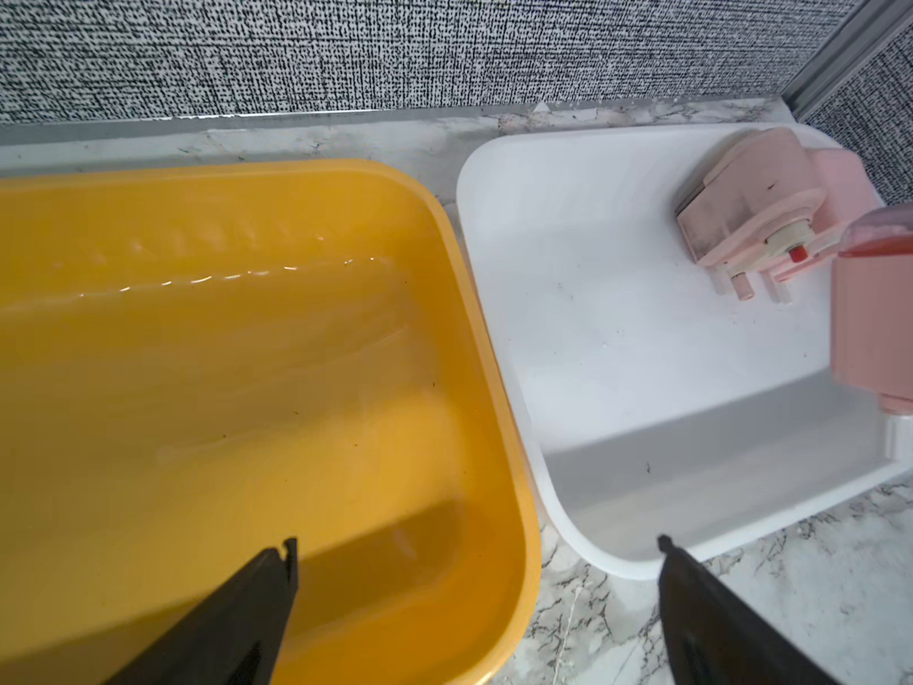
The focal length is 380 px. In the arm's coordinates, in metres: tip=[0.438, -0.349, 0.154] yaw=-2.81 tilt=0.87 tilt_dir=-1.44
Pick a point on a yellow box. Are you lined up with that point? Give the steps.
Yellow box: at (201, 356)
Where the gripper would land, going straight down: (411, 532)
Gap right in the picture ≈ -0.128 m
Gap up in the picture ≈ 0.091 m
Picture right, in the arm's axes = (cos(yaw), sin(yaw)) = (cos(-2.81), sin(-2.81)) = (-0.946, -0.326)
Picture up, in the arm's axes = (-sin(yaw), cos(yaw)) = (0.326, -0.946)
Move = gap right · picture right + gap up · picture up = -0.128 · (-0.946, -0.326) + 0.091 · (0.326, -0.946) = (0.151, -0.044) m
New position = tip + move = (0.438, -0.349) + (0.151, -0.044) = (0.589, -0.393) m
Distance to move = √(0.151² + (-0.044)²) = 0.157 m
Lined up (within 0.02 m)? 0.157 ≥ 0.02, so no
